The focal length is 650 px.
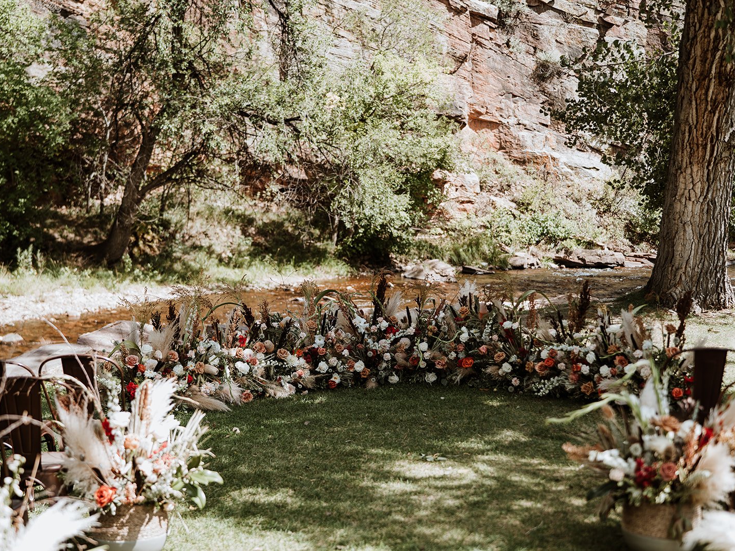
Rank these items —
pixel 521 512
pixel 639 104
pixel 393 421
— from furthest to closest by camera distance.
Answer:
pixel 639 104 > pixel 393 421 > pixel 521 512

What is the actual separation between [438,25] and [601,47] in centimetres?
1724

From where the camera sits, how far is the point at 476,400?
5.89 m

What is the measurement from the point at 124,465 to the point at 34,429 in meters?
0.61

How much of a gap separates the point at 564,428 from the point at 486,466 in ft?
3.28

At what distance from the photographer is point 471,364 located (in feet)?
20.6

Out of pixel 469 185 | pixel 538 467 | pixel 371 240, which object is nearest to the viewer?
pixel 538 467

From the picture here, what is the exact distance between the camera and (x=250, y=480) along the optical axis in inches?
168

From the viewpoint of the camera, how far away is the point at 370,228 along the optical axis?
19.9 meters

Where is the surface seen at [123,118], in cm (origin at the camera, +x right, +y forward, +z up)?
(-549, 1444, 353)

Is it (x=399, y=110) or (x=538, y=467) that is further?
(x=399, y=110)

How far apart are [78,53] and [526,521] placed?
14.8m

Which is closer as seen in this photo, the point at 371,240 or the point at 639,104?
the point at 639,104

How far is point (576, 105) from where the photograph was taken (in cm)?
1273

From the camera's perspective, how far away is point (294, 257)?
20.0 meters

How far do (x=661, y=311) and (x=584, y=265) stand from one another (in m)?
13.4

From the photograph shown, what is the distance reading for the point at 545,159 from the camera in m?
29.2

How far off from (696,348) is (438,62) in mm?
24859

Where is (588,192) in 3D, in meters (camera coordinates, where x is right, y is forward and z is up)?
(9.89, 29.14, 3.71)

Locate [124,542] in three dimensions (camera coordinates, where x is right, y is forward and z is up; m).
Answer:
(-1.17, 3.09, -1.28)

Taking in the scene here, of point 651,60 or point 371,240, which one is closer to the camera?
point 651,60

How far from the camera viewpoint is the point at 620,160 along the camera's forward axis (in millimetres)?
13172

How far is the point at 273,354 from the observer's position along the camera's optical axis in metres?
6.57
